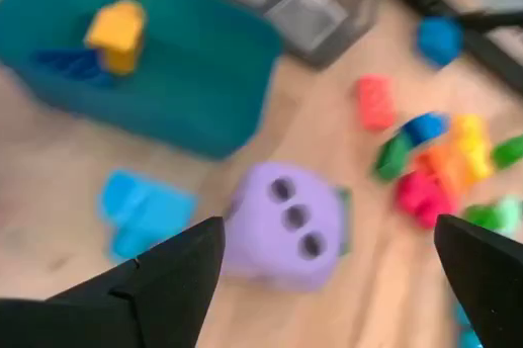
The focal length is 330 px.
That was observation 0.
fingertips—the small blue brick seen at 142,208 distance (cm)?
17.3 centimeters from the fingertips.
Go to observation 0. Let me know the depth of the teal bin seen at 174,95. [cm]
About 30.6 centimeters from the camera.
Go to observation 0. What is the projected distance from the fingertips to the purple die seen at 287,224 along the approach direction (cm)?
I'd say 10.0 centimeters.
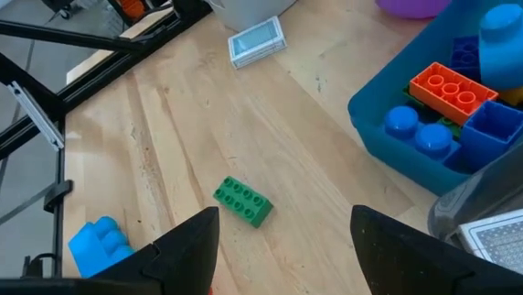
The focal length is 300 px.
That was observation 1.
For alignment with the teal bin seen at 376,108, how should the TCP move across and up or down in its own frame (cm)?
11.1 centimeters to the right and 0.6 centimeters up, roughly.
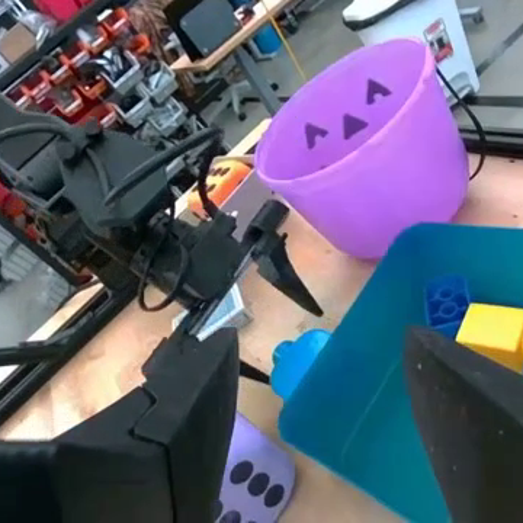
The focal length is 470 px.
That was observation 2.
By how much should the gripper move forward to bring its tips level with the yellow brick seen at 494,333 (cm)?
Looks like 15.9 centimeters.
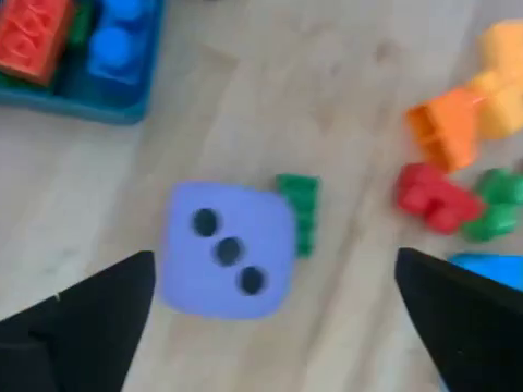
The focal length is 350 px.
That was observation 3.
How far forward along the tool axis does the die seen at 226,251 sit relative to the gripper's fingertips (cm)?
About 8.4 centimeters, forward only.
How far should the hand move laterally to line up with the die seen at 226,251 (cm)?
About 1.9 centimeters to the left.
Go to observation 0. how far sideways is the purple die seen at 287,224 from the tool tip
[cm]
Roughly 1.7 centimeters to the left for the purple die seen at 287,224.
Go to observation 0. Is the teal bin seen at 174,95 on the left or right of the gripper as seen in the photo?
Left for the teal bin seen at 174,95.
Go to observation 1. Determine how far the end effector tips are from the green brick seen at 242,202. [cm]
I'd put it at 21.7 centimeters.
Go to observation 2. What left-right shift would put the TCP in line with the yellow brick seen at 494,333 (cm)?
Around 12.5 centimeters to the right.
